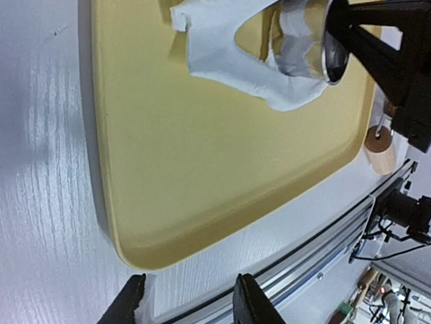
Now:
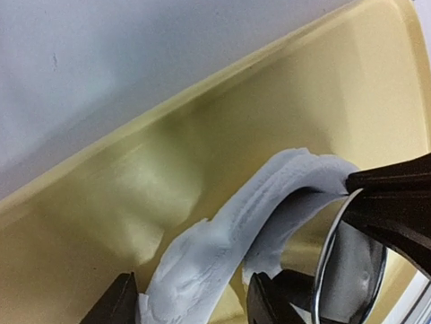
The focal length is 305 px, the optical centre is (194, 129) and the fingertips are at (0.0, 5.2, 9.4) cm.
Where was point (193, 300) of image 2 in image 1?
out of view
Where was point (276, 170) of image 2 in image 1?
out of view
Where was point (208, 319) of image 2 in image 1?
[243, 26]
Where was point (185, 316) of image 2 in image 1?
[237, 2]
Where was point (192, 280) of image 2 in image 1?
out of view
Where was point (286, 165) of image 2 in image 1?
out of view
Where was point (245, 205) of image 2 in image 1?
out of view
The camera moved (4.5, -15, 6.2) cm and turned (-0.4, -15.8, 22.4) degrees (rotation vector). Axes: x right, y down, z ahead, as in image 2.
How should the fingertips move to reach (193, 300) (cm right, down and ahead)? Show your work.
In image 1: out of view, so can't triangulate
Depth by eye ≈ 9.7 cm
Right of the camera ≈ -0.1 cm
Down from the camera ≈ 6.0 cm
Offset = (right, down, depth) − fingertips = (-0.1, 6.0, 9.7) − (0.0, 5.2, 9.4) = (-0.1, 0.8, 0.3) cm
If I closed now, would that point be between the fingertips? yes
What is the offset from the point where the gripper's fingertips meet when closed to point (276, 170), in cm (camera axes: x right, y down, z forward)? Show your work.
In image 1: out of view, so can't triangulate
Depth by eye ≈ 11.0 cm
Right of the camera = (x − centre x) × depth ÷ focal length = (276 − 194) × 11.0 ÷ 305 = 3.0 cm
Down from the camera = (y − centre y) × depth ÷ focal length = (170 − 129) × 11.0 ÷ 305 = 1.5 cm
Offset = (right, down, depth) − fingertips = (3.0, 1.5, 11.0) − (0.0, 5.2, 9.4) = (3.0, -3.7, 1.6) cm
If I closed now, would that point be between the fingertips? no
